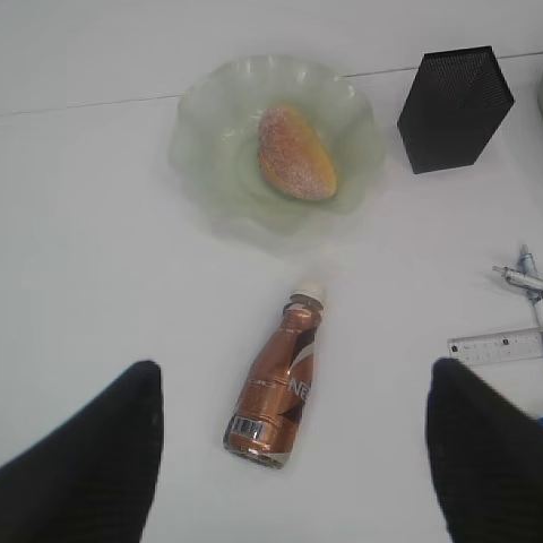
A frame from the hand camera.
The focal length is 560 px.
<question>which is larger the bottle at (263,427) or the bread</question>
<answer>The bottle.</answer>
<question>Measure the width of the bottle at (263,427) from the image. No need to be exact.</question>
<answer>5 cm.</answer>
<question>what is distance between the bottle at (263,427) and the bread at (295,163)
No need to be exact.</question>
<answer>25 cm.</answer>
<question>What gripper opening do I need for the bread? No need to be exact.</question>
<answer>7 cm.</answer>
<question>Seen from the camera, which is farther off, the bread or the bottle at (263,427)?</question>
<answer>The bread.</answer>
